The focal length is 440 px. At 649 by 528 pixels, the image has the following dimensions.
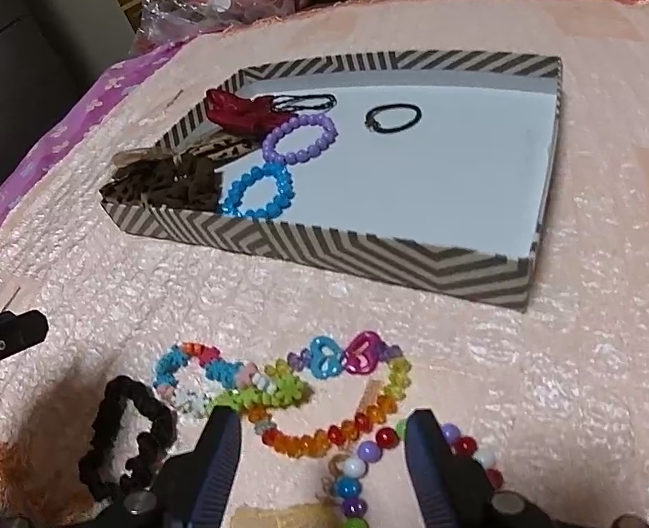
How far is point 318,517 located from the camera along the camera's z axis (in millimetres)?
159

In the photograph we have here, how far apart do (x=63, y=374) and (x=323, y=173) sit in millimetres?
239

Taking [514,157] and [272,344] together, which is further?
[514,157]

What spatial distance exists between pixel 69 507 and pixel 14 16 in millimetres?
1630

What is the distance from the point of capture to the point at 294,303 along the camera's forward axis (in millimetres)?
244

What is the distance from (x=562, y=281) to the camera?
0.654 ft

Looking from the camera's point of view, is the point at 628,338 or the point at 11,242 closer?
the point at 628,338

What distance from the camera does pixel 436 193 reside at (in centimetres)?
26.9

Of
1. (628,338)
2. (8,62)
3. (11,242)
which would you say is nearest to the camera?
(628,338)

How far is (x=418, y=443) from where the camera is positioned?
102mm

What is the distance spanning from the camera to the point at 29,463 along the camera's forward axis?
0.217 meters

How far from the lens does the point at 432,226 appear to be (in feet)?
0.823

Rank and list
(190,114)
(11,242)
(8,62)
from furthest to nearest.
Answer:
(8,62) → (11,242) → (190,114)

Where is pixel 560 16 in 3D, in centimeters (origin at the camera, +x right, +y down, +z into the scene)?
(29.7, -32.2, 43.3)

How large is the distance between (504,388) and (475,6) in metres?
0.559

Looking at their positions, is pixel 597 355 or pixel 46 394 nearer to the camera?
pixel 597 355

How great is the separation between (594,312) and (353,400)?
12.6cm

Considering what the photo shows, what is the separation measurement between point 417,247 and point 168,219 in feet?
0.599

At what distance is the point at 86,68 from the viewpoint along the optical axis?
5.142 feet

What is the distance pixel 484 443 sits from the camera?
0.525 ft

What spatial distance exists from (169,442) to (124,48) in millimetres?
1749

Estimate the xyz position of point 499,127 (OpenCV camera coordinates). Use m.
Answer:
(0.129, -0.103, 0.296)

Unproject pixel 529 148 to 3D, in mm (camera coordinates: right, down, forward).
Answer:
(140, -82, 271)
